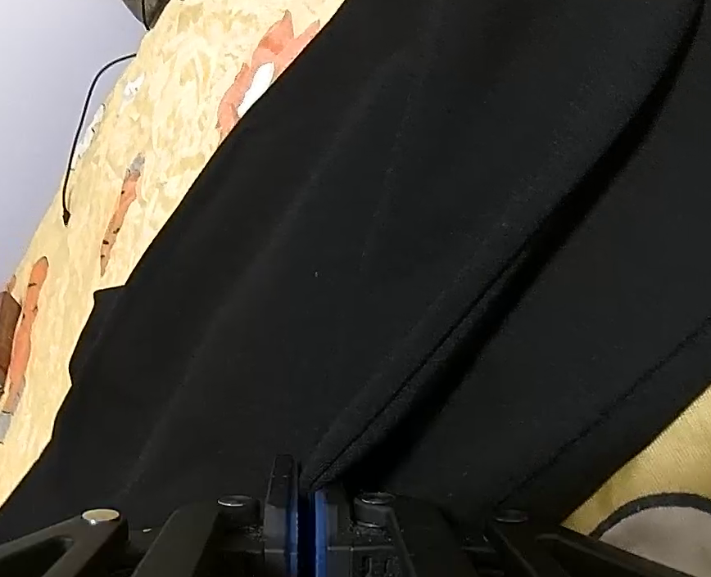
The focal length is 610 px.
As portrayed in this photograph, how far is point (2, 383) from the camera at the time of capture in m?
0.608

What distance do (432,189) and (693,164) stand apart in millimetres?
64

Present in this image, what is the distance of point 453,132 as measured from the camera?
14.9cm

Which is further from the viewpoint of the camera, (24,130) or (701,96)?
(24,130)

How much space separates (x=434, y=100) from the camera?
0.506 ft

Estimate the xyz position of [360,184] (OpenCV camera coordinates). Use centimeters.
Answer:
(0.2, -2.9, 16.8)

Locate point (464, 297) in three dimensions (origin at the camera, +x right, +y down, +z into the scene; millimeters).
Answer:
(24, 2, 132)

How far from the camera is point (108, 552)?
0.073 metres

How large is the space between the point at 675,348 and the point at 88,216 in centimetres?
53.7

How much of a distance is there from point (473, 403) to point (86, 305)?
1.170 feet

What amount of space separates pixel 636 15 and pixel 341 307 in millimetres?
104

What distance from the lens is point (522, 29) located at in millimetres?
144

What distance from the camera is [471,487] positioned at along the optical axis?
0.389 ft

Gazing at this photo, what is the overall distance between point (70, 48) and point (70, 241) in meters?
0.692

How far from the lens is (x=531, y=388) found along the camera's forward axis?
118mm

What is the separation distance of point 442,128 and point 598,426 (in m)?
0.084

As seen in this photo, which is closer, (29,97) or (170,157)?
(170,157)

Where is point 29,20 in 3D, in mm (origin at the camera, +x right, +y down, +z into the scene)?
(-609, -528, 974)

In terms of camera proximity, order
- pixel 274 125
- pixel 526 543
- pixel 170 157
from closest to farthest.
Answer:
1. pixel 526 543
2. pixel 274 125
3. pixel 170 157

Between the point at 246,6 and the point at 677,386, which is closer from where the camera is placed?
the point at 677,386

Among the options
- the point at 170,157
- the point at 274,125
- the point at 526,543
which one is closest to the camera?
the point at 526,543

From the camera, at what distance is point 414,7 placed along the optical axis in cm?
18.1

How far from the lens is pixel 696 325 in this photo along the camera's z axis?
0.096 m
